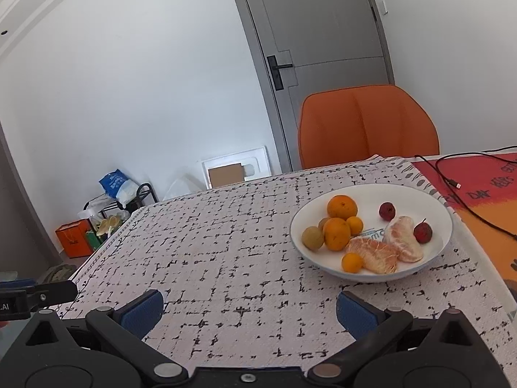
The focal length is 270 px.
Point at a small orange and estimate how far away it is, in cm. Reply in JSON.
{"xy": [342, 206], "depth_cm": 35.1}
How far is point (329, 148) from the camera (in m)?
0.772
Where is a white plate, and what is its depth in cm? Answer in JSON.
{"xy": [413, 203], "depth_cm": 32.8}
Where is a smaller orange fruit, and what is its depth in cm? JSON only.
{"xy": [352, 262], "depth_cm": 27.2}
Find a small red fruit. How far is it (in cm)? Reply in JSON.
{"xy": [386, 209], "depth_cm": 33.7}
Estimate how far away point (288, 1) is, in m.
1.250
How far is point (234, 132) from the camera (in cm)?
176.4
